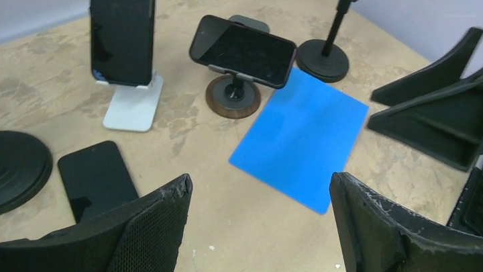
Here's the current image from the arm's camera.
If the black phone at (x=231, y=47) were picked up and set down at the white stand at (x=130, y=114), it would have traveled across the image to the left.
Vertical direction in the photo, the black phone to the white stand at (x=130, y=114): down.
